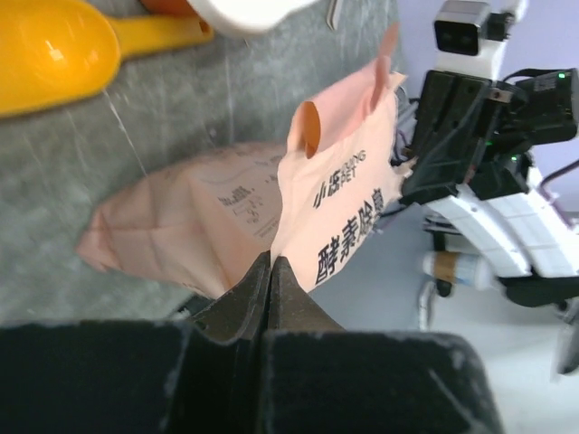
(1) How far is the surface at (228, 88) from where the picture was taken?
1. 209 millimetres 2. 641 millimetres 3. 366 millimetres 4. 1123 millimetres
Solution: 3
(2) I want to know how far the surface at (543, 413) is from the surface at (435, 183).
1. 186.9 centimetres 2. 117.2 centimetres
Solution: 2
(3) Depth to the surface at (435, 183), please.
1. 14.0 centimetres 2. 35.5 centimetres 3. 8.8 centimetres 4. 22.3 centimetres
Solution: 2
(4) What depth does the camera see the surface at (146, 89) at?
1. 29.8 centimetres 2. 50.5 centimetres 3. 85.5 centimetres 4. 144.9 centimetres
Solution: 1
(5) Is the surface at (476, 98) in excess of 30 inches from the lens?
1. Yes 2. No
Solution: 2
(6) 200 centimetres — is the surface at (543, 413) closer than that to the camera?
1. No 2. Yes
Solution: 2
